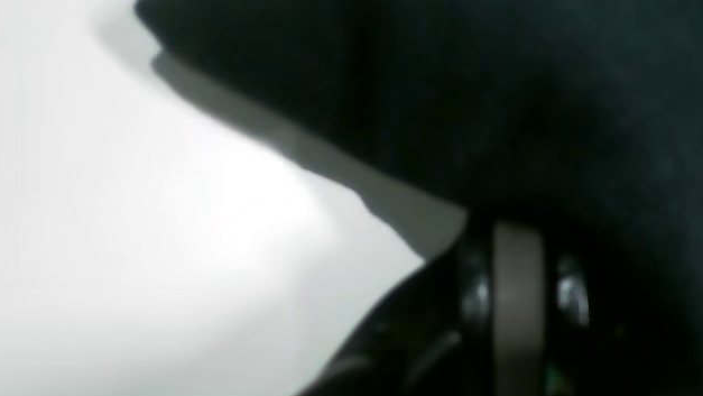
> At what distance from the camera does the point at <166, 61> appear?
0.127 m
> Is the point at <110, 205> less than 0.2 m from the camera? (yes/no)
yes
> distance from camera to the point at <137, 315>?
0.123 m
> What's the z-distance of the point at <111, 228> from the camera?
0.125 m
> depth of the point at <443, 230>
0.130 m
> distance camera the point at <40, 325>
0.122 m
